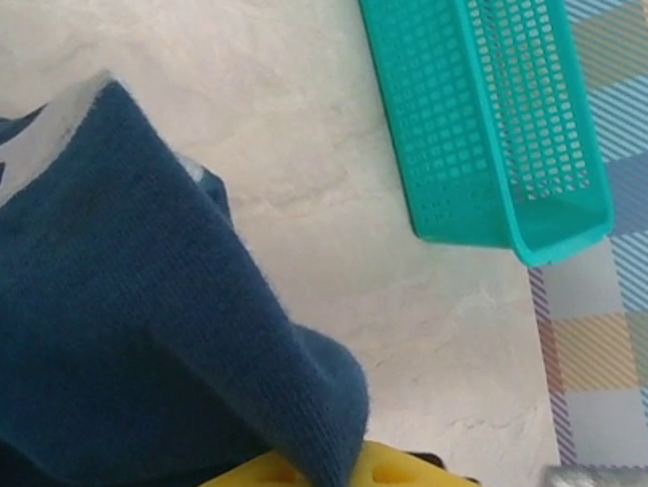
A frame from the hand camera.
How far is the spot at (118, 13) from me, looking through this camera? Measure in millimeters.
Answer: 360 mm from the camera.
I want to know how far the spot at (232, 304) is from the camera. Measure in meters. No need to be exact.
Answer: It's roughly 0.08 m from the lens.
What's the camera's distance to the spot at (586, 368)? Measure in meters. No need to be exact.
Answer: 0.75 m from the camera.
